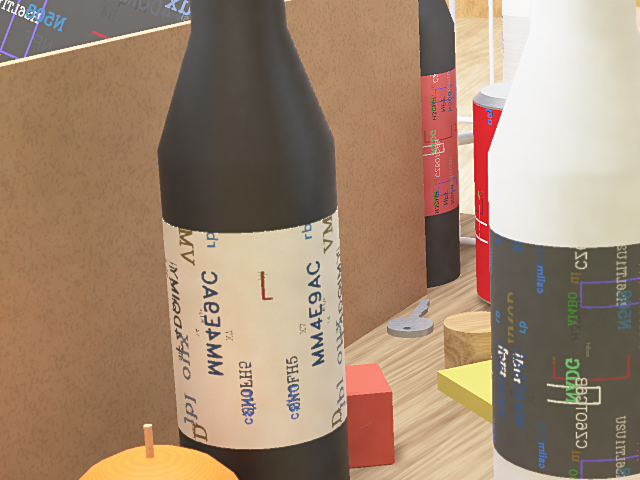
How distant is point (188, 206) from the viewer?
0.488 m

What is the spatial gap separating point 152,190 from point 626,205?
198 millimetres

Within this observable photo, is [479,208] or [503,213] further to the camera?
[479,208]

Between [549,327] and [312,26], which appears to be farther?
[312,26]

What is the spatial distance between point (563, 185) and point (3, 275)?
0.616 ft

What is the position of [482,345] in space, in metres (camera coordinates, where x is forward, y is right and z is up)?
(0.668, 0.072, -0.047)

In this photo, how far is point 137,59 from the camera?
0.554m

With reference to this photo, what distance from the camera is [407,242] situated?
0.770 meters

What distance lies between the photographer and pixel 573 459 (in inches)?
18.37

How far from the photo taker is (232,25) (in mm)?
481

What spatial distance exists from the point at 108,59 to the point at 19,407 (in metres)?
0.128

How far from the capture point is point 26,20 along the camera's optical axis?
0.673m

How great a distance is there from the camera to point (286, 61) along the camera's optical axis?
0.488 metres

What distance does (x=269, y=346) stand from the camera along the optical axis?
494 millimetres

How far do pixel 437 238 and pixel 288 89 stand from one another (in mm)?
330

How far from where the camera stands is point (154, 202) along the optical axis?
57.1 cm

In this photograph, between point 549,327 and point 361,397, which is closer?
point 549,327

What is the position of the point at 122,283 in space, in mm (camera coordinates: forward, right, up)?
(558, -73, -16)

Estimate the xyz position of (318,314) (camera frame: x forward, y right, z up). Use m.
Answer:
(0.501, -0.001, -0.025)

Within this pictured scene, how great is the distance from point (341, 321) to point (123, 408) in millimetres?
101

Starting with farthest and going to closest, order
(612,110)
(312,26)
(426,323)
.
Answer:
(426,323) > (312,26) > (612,110)

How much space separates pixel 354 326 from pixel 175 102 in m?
0.257

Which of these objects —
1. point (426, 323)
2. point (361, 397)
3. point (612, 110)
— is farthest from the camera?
point (426, 323)
